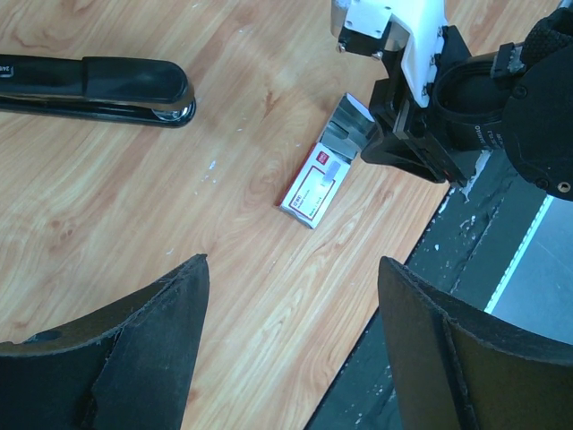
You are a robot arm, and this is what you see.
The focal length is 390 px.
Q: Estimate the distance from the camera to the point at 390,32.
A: approximately 18.4cm
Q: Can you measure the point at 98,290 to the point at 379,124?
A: approximately 24.3cm
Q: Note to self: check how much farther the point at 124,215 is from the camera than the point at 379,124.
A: approximately 6.4cm
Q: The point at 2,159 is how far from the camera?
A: approximately 27.9cm
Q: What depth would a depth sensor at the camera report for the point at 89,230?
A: approximately 29.9cm
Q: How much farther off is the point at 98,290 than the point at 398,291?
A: approximately 18.5cm
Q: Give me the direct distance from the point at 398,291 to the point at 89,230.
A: approximately 25.9cm
